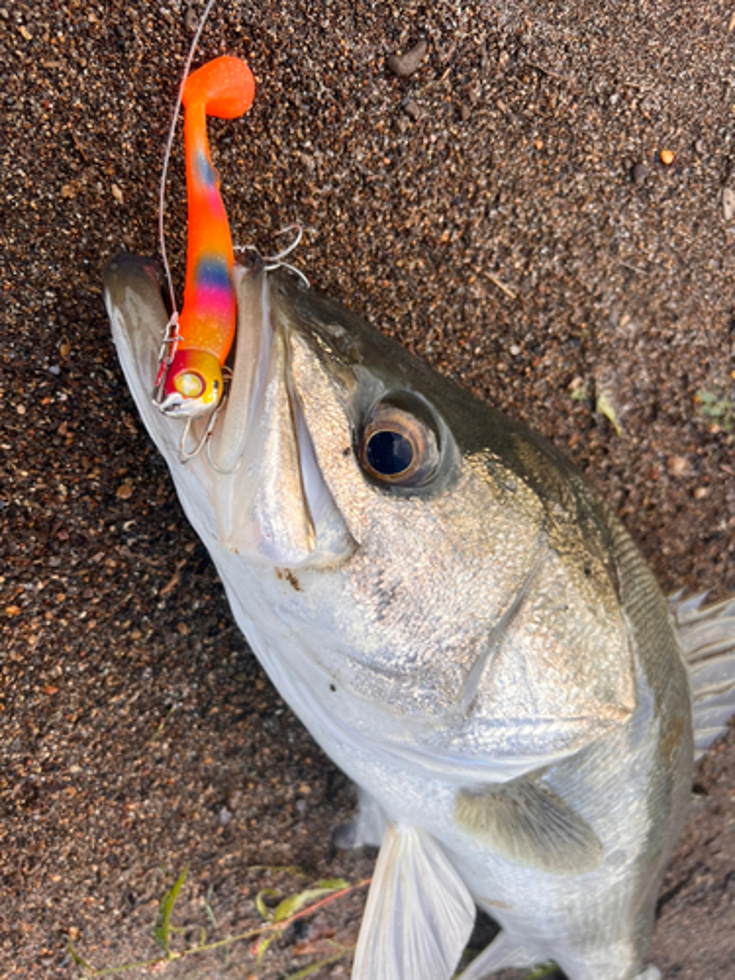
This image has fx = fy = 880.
[request] Can you estimate how long the fishing lure @ 204,249 is?
[reply] 0.100 meters
[request] Checking: how far is the fishing lure @ 204,249 from my camera right now?
[reply] 0.245 meters
